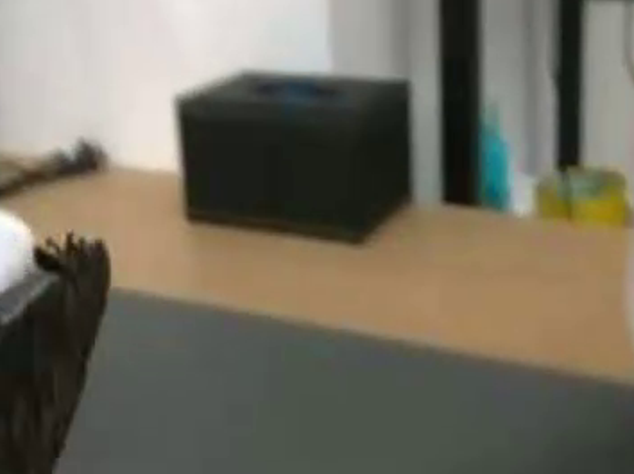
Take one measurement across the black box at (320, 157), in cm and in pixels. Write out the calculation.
Actual size: about 22.6 cm
Opposite edges: (181, 150), (410, 162)
Apparent size = sqrt((410 - 181)^2 + (162 - 150)^2) = 229 px
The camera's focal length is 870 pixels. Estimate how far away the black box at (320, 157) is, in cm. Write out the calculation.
Distance = focal length * actual size / apparent size = 870 * 22.6 / 229 = 85.9 cm
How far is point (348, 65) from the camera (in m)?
0.955
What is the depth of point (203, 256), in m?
0.809
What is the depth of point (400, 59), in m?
1.051
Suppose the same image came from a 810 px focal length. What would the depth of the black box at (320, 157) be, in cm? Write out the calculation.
Distance = focal length * actual size / apparent size = 810 * 22.6 / 229 = 79.9 cm
